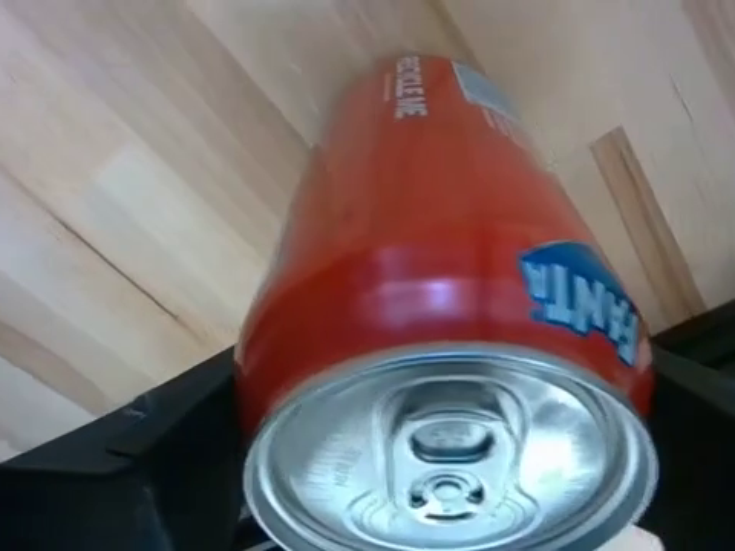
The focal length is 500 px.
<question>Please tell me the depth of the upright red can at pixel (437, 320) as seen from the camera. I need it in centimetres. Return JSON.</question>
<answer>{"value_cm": 6.3}</answer>
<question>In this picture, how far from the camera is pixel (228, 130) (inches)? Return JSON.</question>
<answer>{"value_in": 6.5}</answer>
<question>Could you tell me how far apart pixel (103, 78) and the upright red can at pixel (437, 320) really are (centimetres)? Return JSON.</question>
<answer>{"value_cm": 14.6}</answer>
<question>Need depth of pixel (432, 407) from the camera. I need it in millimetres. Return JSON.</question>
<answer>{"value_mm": 68}</answer>
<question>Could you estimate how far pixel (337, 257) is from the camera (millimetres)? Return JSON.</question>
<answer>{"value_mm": 69}</answer>
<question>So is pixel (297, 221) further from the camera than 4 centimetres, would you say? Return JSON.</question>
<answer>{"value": true}</answer>
